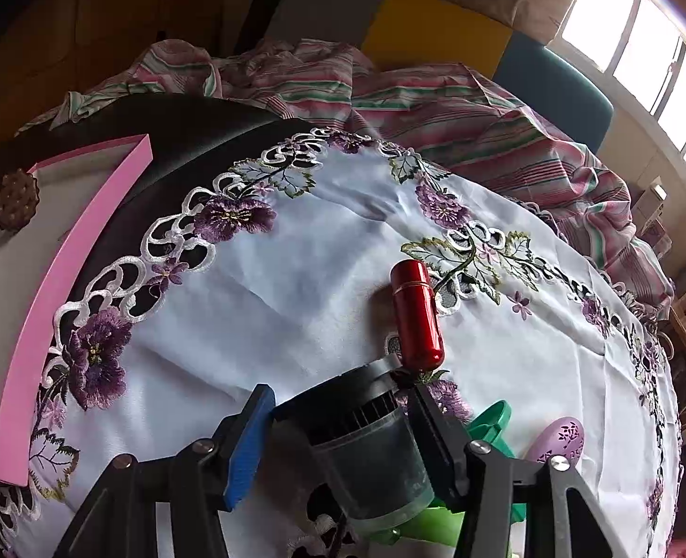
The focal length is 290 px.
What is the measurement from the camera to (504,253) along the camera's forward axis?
10.31 inches

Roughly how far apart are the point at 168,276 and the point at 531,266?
0.328 m

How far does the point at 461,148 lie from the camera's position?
1.443 ft

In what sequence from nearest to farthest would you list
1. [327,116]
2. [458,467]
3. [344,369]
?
[458,467] < [344,369] < [327,116]

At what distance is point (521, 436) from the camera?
146 mm

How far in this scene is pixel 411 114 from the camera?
19.22 inches

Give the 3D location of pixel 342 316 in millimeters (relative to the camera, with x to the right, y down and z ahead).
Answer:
(0, 23, 173)

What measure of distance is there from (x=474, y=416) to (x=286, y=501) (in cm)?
12.0

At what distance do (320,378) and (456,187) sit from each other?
274mm

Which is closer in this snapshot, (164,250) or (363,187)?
(164,250)

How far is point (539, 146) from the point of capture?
1.145 feet

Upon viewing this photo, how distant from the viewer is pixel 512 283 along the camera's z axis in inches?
9.27

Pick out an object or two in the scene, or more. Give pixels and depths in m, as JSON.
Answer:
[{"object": "embroidered white cloth", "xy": [299, 303], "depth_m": 0.170}, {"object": "dark cylindrical container", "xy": [371, 453], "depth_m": 0.089}, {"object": "glossy red metal capsule", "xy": [415, 312], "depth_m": 0.165}]

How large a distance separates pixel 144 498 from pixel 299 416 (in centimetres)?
6.3

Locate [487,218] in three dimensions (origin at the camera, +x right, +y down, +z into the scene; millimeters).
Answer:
(160, -71, 290)

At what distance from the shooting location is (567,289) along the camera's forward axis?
0.853 feet

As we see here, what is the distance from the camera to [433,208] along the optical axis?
10.75 inches

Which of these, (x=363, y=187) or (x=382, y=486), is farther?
(x=363, y=187)
